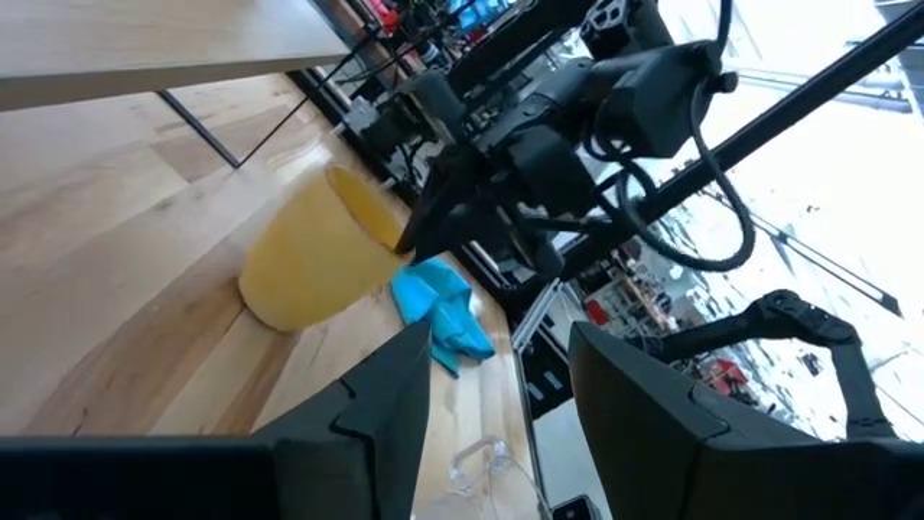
What distance is the mug at (312, 260) from the robot's fingertips?
Answer: Around 20.7 cm
